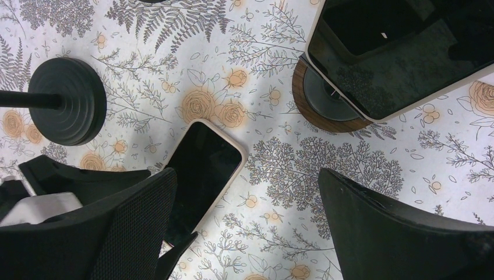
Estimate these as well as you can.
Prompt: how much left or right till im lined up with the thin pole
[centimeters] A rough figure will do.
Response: Left 25 cm.

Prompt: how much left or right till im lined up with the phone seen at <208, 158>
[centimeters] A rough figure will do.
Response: Left 4 cm.

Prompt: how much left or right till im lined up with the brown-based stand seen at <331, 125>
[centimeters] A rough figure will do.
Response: Right 8 cm.

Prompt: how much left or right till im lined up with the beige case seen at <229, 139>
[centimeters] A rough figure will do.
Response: Left 2 cm.

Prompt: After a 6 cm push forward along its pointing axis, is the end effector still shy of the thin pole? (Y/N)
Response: Y.

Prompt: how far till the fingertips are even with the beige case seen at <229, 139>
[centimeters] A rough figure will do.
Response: 9 cm.

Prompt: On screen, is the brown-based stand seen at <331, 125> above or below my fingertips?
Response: Above.

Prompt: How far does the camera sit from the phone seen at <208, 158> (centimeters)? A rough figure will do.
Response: 27 cm.

